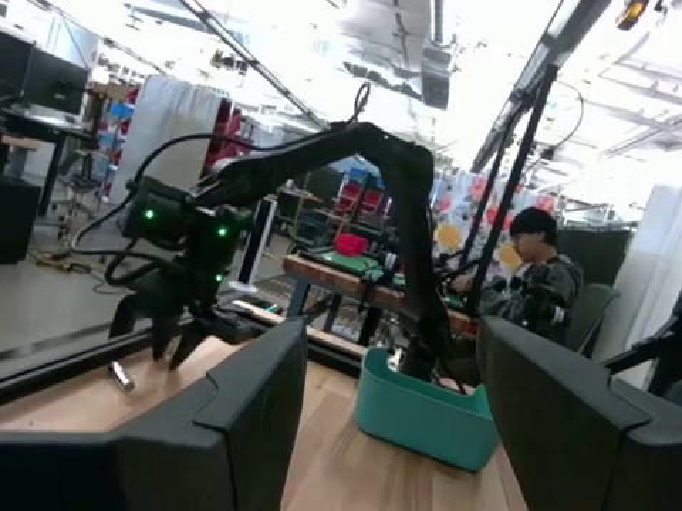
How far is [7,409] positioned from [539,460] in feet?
1.610

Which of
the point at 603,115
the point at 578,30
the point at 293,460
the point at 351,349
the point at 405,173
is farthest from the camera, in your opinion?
the point at 603,115

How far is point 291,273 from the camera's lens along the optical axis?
1.870 m

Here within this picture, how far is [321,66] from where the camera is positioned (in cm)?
520.4

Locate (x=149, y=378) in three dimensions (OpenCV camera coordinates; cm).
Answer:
(-22.9, 14.8, 55.7)

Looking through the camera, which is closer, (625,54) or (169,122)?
(625,54)

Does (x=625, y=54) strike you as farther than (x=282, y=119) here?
No

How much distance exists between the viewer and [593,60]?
3.866 meters

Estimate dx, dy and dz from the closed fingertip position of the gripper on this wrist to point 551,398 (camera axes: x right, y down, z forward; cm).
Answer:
(2.1, 0.3, -3.5)

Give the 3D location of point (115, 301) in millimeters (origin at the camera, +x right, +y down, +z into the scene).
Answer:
(-1578, 324, 3266)

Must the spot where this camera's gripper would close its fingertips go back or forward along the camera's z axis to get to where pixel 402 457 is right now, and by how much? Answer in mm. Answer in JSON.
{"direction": "forward", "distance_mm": 444}

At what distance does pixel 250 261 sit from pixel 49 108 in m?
2.023

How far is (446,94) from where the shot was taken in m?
5.022

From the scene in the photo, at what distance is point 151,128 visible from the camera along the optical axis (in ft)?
15.627

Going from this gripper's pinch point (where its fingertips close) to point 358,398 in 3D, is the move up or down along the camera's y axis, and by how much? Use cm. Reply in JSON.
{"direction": "down", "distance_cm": 16.5}

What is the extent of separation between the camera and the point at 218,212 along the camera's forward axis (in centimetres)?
55.4

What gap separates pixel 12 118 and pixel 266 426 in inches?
169.79

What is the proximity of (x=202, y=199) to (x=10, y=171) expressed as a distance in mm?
3875

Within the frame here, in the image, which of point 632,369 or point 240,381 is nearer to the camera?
point 240,381

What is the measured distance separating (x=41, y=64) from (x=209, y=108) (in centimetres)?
151.4

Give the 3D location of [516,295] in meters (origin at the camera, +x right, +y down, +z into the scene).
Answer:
(0.658, 0.152, 1.703)

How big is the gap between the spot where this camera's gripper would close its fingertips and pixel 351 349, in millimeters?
794

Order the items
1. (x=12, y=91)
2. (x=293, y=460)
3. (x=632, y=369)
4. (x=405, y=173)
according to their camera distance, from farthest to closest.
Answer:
(x=12, y=91) → (x=632, y=369) → (x=405, y=173) → (x=293, y=460)

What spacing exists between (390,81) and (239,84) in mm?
1714

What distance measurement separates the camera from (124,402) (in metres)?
0.490

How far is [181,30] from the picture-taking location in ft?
17.000

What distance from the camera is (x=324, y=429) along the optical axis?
22.22 inches
